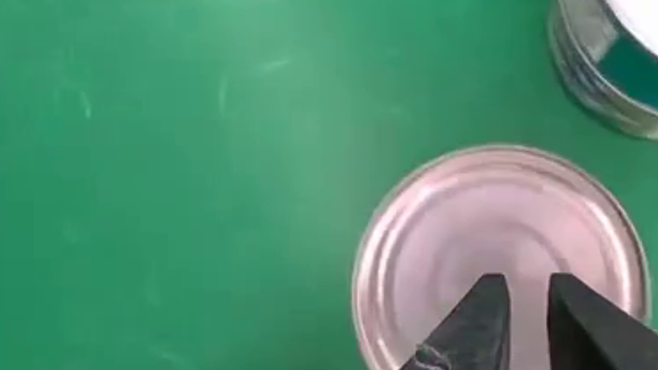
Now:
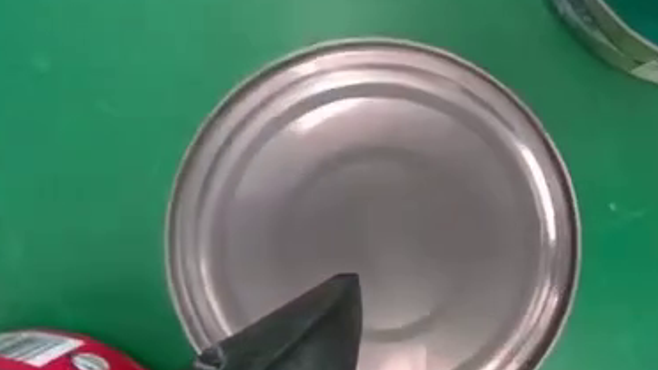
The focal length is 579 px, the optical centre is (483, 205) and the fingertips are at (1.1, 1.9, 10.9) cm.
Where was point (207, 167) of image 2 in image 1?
[374, 255]
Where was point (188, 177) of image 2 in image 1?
[362, 265]
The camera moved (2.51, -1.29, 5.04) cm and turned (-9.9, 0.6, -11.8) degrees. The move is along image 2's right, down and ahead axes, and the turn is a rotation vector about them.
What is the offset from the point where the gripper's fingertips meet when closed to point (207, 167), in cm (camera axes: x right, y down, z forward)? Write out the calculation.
Same point in image 1: (374, 255)
Lens distortion: small
Without the rotation = (374, 255) rotated by (9.9, -0.6, 11.8) degrees = (370, 131)
Parallax in x = 370 - 207 = 163 px
Pixels from centre = 370 - 483 = -113 px
Depth = (focal length * move right - pixels from centre * move ahead) / parallax = (579 * 2.51 - (-113) * 5.04) / 163 = (1453.29 - (-569.52)) / 163 = 2022.81 / 163 = 12.4 cm
Right of the camera = (x - centre x) * depth / focal length = (207 - 483) * 12.4 / 579 = -5.9 cm
Down from the camera = (y - centre y) * depth / focal length = (167 - 205) * 12.4 / 579 = -0.8 cm
Offset = (right, down, depth) - fingertips = (-5.9, -0.8, 12.4) - (1.1, 1.9, 10.9) = (-7.0, -2.7, 1.5) cm
Would the fingertips close on that exact spot? no
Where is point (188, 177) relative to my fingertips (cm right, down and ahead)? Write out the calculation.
Same point in image 1: (362, 265)
Lens distortion: small
Without the rotation = (362, 265) rotated by (9.9, -0.6, 11.8) degrees = (356, 139)
Parallax in x = 356 - 188 = 168 px
Pixels from centre = 356 - 483 = -127 px
Depth = (focal length * move right - pixels from centre * move ahead) / parallax = (579 * 2.51 - (-127) * 5.04) / 168 = (1453.29 - (-640.08)) / 168 = 2093.37 / 168 = 12.5 cm
Right of the camera = (x - centre x) * depth / focal length = (188 - 483) * 12.5 / 579 = -6.4 cm
Down from the camera = (y - centre y) * depth / focal length = (177 - 205) * 12.5 / 579 = -0.6 cm
Offset = (right, down, depth) - fingertips = (-6.4, -0.6, 12.5) - (1.1, 1.9, 10.9) = (-7.5, -2.5, 1.6) cm
Would the fingertips close on that exact spot? no
